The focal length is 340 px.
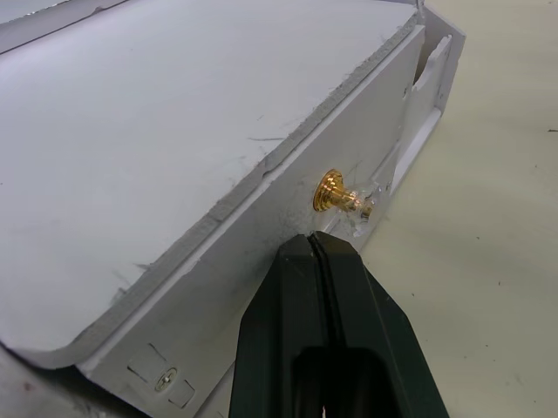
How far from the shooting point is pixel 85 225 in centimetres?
6.9

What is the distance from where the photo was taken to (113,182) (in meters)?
0.077

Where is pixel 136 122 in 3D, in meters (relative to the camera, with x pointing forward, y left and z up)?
(0.090, 0.036, 0.022)

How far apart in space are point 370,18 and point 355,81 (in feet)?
0.129

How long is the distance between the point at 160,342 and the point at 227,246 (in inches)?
0.87

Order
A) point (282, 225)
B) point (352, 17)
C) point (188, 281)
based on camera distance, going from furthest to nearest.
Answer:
point (352, 17)
point (282, 225)
point (188, 281)

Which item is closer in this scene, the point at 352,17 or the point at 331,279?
the point at 331,279

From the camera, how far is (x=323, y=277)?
7.5 centimetres

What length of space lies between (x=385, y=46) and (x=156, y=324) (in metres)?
0.104

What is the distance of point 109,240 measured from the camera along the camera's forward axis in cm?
6.6

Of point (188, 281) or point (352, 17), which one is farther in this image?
point (352, 17)

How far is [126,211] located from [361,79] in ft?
0.242

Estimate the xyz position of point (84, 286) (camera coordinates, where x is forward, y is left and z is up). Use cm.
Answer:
(6.0, 3.4, -1.4)

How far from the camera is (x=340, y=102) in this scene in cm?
9.5

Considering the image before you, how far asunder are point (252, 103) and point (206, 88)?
1.7cm

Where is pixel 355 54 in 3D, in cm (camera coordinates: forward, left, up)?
(10.4, -2.4, 4.6)

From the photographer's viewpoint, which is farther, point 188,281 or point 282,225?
point 282,225

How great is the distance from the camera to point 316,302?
6.7cm

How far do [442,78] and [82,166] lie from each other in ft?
0.797

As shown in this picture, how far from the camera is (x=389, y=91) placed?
120 millimetres

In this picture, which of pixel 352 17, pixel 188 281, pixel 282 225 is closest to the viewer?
pixel 188 281

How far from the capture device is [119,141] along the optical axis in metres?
0.086

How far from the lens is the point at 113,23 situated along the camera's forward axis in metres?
0.146
